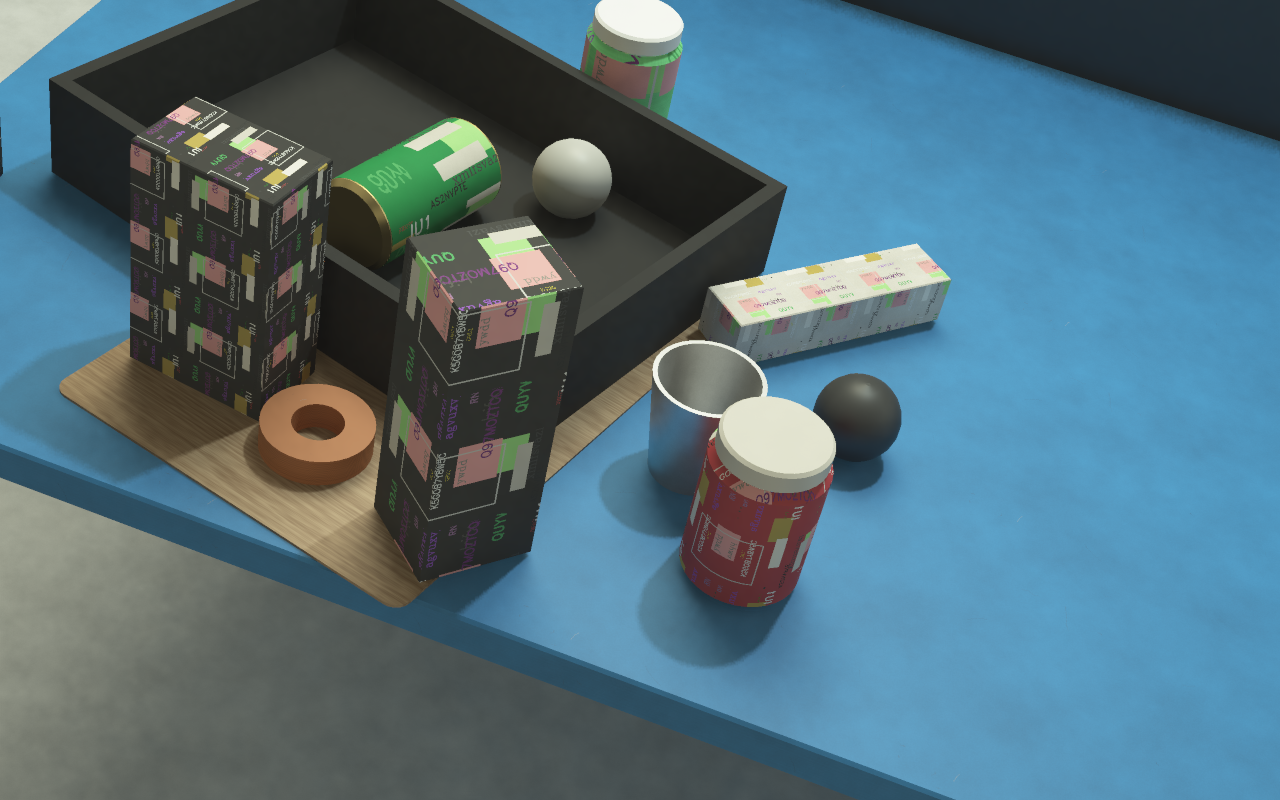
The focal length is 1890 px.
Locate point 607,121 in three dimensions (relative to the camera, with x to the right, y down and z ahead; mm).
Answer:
(-23, -201, 1366)

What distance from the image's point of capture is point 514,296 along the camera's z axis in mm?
962

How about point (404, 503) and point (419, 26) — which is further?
point (419, 26)

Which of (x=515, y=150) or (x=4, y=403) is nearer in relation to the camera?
(x=4, y=403)

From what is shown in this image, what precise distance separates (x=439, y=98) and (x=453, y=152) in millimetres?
176

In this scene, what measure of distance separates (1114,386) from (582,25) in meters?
0.544

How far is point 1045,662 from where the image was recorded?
3.667ft

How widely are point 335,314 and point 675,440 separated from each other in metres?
0.229

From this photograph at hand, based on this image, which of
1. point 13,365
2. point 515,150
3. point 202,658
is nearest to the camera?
point 13,365

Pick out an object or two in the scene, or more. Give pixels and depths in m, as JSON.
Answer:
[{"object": "jar", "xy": [757, 501], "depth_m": 1.045}]

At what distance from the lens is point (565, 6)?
159.3 cm

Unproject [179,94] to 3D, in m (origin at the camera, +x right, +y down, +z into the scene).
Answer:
(-0.328, -0.218, 1.348)

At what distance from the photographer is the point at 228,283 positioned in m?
1.093

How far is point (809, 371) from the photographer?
1.284m

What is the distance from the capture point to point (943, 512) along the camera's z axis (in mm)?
1201

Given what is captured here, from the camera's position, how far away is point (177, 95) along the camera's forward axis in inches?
53.03

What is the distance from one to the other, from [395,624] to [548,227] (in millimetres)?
371

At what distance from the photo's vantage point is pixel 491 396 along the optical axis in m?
0.998
